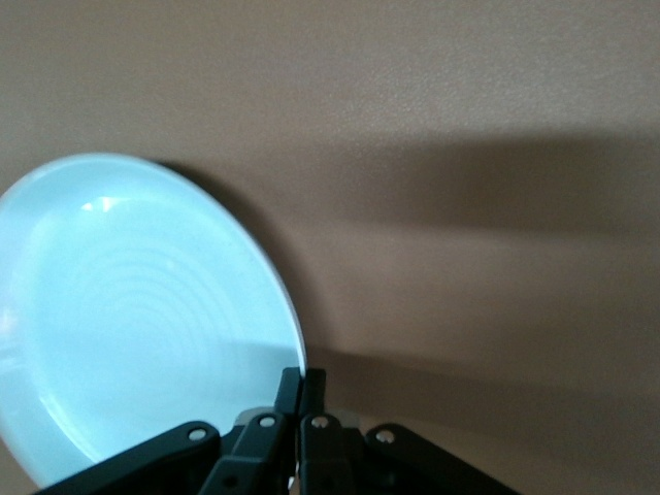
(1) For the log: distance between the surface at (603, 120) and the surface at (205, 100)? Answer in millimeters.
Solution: In the real scene, the surface at (603, 120) and the surface at (205, 100) are separated by 137 millimeters, point to point.
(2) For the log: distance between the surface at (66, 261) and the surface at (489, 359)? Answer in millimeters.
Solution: In the real scene, the surface at (66, 261) and the surface at (489, 359) are separated by 191 millimeters, point to point.
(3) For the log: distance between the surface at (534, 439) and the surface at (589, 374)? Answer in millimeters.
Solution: In the real scene, the surface at (534, 439) and the surface at (589, 374) are separated by 31 millimeters, point to point.
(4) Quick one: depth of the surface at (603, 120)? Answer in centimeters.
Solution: The surface at (603, 120) sits 11.2 centimeters from the camera.
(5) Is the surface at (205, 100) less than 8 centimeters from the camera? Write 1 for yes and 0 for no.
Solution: 0
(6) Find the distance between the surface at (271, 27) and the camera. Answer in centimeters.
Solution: The distance from the camera to the surface at (271, 27) is 14.1 centimeters.
